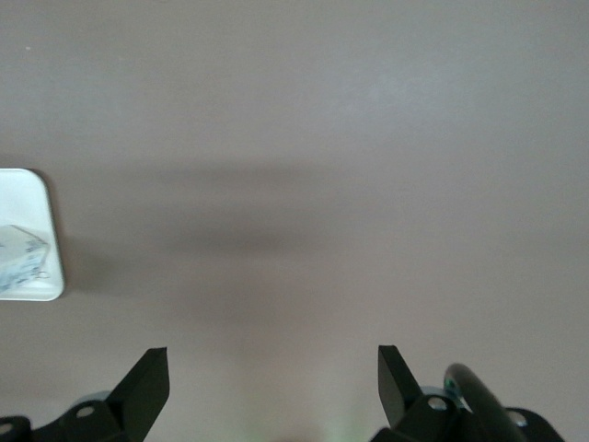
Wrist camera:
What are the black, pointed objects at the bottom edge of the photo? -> Gripper fingers
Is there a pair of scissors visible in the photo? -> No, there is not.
Estimate how far from the lens the point at column 147, row 171 is. In cm, please. -> around 52.1 cm
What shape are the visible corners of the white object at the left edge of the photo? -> The visible corners are rounded.
What's nearer the camera in this picture, the point at column 218, row 245 or the point at column 267, row 18? -> the point at column 267, row 18
What's the distance from my viewpoint to the tray near column 30, row 227, in cm? -> around 55.4 cm
